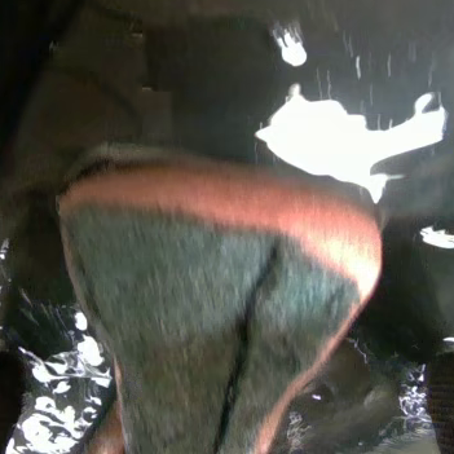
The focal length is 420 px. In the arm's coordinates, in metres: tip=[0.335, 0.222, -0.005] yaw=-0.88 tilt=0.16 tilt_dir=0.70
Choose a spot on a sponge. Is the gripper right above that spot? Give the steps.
Sponge: pixel (219, 312)
Going straight down, the gripper lands at: (222, 370)
Offset right in the picture ≈ -0.001 m
Offset up in the picture ≈ 0.020 m
Picture right, in the arm's axes = (cos(yaw), sin(yaw)) = (cos(-0.88), sin(-0.88)) = (0.637, -0.771)
Picture up, in the arm's axes = (-sin(yaw), cos(yaw)) = (0.771, 0.637)
Move = offset right × picture right + offset up × picture up = -0.001 × (0.637, -0.771) + 0.020 × (0.771, 0.637) = (0.015, 0.014) m
Goal = tip + move = (0.335, 0.222) + (0.015, 0.014) = (0.350, 0.236) m
Distance to move = √(0.015² + 0.014²) = 0.021 m
Lined up (within 0.02 m)? 0.021 ≥ 0.02, so no
